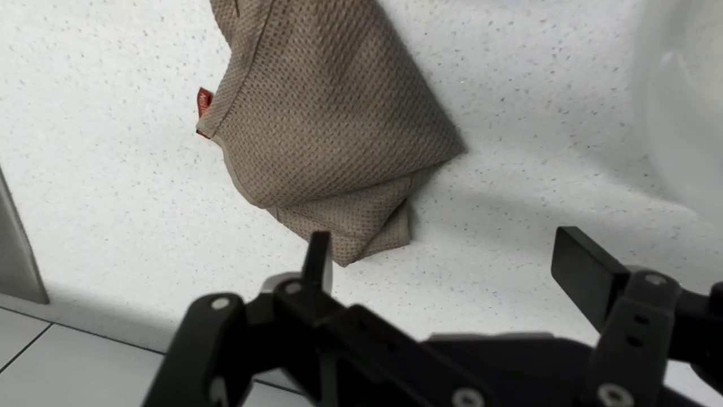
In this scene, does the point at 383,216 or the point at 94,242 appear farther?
the point at 94,242

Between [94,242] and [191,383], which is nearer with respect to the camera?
[191,383]

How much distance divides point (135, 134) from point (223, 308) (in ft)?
1.054

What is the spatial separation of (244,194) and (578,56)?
263 millimetres

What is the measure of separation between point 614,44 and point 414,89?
0.125m

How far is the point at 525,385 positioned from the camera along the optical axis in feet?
0.261

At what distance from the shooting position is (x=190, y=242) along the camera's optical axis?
422mm

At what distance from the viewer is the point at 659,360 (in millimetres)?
77

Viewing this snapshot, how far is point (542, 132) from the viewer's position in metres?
0.291

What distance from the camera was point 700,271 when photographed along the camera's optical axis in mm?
322

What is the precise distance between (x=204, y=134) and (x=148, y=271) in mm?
208

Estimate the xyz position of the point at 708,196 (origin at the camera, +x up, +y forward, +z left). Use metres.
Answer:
(0.002, 0.282, -0.234)

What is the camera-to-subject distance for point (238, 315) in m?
0.104

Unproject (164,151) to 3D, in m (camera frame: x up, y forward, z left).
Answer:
(0.043, 0.368, 0.180)

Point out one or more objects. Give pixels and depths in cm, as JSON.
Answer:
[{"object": "cloth", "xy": [333, 113], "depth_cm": 29.1}, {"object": "bowl", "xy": [695, 124], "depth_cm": 26.4}]

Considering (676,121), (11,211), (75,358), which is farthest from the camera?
(75,358)

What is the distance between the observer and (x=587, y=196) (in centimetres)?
30.9

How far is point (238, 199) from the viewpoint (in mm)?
380
